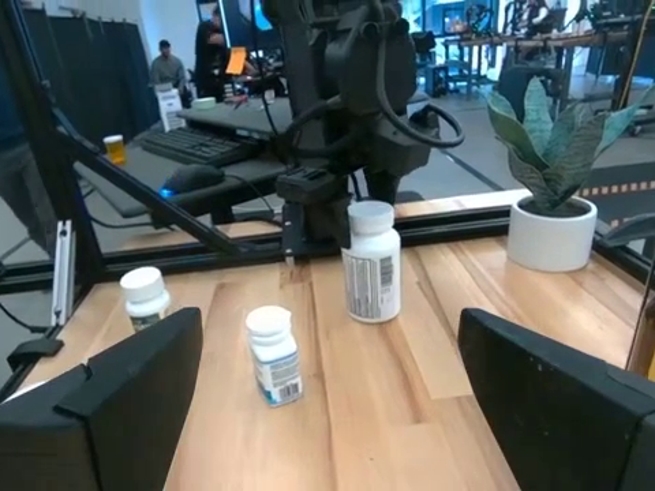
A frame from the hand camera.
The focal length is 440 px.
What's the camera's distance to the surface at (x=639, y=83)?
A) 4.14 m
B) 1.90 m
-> A
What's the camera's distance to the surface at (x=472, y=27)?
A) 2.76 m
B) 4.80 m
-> B
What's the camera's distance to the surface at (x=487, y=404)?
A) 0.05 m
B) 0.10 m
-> B
